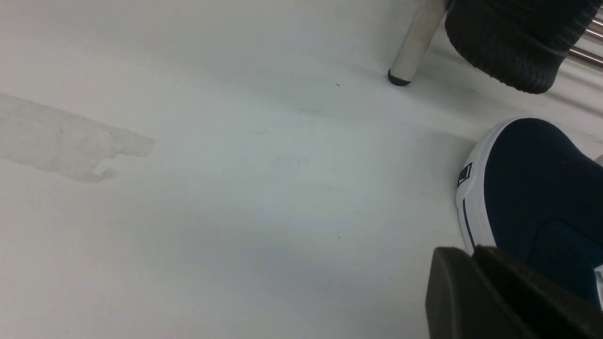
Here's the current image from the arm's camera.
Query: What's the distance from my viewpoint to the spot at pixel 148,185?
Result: 24.7 cm.
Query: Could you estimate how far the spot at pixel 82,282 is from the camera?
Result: 20.2 cm.
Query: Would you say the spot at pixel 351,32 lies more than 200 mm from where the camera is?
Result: Yes.
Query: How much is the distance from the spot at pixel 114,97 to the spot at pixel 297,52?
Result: 16.4 cm.
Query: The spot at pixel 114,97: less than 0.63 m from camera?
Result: Yes.
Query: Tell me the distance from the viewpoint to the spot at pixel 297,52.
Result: 38.2 cm.
